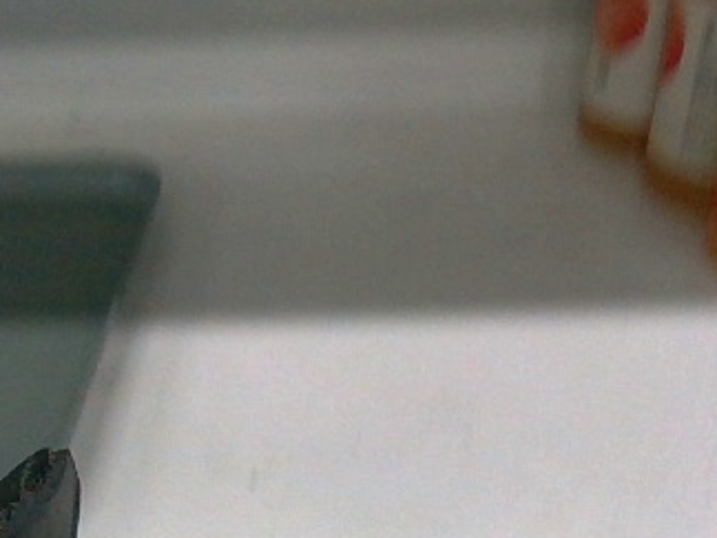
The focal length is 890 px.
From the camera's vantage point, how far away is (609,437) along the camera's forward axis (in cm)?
30.9

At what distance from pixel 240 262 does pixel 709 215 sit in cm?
22.0

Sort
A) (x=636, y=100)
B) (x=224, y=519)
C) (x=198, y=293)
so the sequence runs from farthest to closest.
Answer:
(x=636, y=100), (x=198, y=293), (x=224, y=519)

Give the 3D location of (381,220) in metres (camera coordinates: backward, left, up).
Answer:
(-0.443, -0.011, 0.024)

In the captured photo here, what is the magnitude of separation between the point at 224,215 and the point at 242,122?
10.6cm

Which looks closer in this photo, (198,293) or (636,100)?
(198,293)

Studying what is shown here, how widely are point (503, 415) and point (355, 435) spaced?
2.11 inches

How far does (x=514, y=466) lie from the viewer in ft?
0.978

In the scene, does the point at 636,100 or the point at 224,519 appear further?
the point at 636,100

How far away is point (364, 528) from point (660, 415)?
0.117 metres

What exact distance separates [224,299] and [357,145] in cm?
16.3

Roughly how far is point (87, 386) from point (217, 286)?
0.265ft

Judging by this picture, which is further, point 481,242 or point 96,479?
point 481,242

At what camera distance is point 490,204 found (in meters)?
0.453

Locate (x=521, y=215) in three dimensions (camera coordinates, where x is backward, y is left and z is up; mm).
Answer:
(-443, -80, 27)

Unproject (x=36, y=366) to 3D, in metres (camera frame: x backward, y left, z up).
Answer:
(-0.341, 0.124, -0.037)

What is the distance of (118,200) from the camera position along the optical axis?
1.477 ft

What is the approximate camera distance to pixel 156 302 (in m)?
0.384

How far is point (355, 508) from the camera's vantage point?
0.932 ft

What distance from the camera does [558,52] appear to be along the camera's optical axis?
0.527m

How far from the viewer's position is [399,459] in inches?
11.84

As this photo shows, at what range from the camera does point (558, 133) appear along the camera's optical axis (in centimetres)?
51.2

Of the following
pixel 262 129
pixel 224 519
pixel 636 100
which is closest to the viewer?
pixel 224 519
